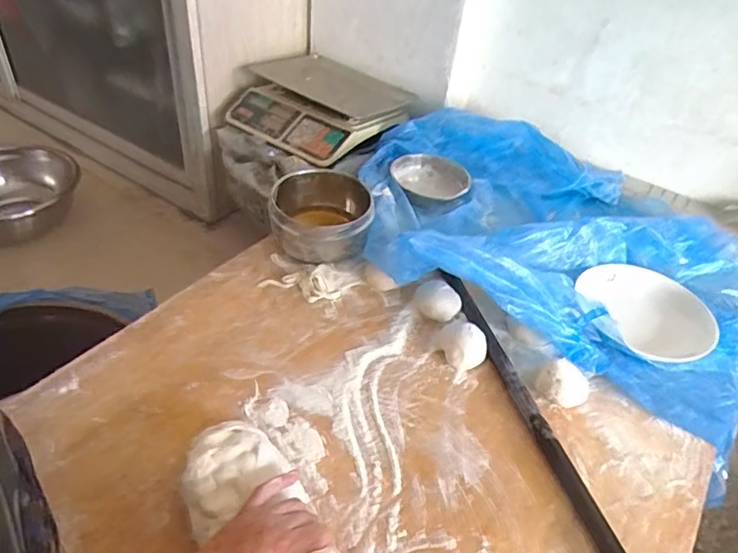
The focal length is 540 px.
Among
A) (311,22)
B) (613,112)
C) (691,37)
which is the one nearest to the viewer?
(691,37)

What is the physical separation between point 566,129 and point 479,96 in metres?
0.212

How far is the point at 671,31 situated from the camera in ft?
3.292

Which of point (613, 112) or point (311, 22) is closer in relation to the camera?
point (613, 112)

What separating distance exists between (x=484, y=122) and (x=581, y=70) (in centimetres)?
24.8

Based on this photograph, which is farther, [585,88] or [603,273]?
[585,88]

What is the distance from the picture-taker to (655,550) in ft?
1.785

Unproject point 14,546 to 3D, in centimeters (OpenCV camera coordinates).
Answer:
(-26.7, 20.4, 40.4)

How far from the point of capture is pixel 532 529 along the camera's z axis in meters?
0.554

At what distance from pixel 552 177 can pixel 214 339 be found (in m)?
0.715

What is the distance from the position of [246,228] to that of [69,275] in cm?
51.7

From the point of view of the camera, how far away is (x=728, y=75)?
984mm

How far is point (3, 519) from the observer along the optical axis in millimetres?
401

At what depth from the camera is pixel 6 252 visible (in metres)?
1.385

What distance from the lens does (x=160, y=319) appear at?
721mm

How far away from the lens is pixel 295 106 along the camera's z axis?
1156 millimetres

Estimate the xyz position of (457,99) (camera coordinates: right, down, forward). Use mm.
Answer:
(205, -407, 1234)

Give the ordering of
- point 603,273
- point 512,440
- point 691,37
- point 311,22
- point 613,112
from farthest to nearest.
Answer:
point 311,22 > point 613,112 > point 691,37 > point 603,273 > point 512,440

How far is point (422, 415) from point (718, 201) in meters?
0.852

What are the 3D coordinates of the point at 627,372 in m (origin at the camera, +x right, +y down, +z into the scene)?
(0.342, 0.126, 0.708)

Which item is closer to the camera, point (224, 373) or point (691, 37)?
point (224, 373)

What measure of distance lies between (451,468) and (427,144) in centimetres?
67.5

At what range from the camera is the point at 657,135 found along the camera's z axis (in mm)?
1094
